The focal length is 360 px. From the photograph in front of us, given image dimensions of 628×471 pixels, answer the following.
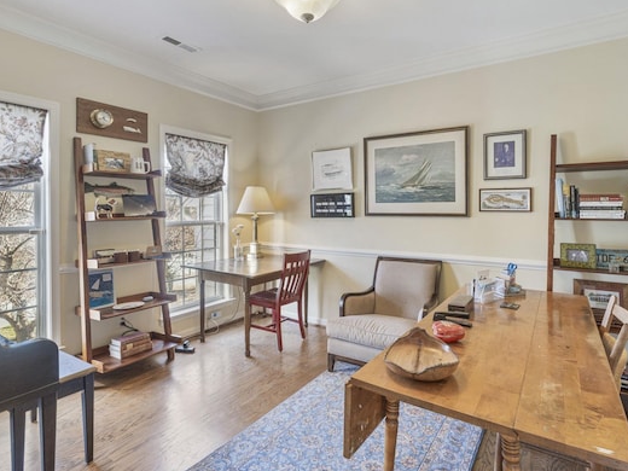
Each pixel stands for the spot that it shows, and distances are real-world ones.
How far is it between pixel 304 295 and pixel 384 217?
51.3 inches

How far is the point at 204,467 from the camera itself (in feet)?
6.17

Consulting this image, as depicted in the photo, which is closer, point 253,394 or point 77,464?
point 77,464

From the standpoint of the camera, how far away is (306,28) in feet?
8.86

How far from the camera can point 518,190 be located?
289 centimetres

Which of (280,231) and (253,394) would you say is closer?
(253,394)

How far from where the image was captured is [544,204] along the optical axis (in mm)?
2797

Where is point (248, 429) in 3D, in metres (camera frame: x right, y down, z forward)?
(-0.39, 1.16, 2.20)

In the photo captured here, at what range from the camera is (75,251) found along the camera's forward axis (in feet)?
9.72

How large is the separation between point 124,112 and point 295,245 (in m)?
2.18

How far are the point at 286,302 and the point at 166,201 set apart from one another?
1574 mm

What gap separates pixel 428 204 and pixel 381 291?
3.07 ft

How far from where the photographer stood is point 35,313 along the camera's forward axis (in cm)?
284

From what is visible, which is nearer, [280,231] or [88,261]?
[88,261]

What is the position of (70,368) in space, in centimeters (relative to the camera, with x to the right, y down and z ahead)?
(-122, 67, 188)

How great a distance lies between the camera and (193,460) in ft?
6.44

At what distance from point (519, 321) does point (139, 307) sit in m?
2.78

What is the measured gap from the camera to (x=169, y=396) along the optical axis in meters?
2.64

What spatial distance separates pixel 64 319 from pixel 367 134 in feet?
10.3

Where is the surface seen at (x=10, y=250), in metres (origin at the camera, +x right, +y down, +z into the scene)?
(-2.20, 0.11, 2.69)

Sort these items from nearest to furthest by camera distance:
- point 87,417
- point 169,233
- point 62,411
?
1. point 87,417
2. point 62,411
3. point 169,233

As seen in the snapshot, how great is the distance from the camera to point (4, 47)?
2.53m

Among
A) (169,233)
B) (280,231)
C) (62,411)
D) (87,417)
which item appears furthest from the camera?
(280,231)
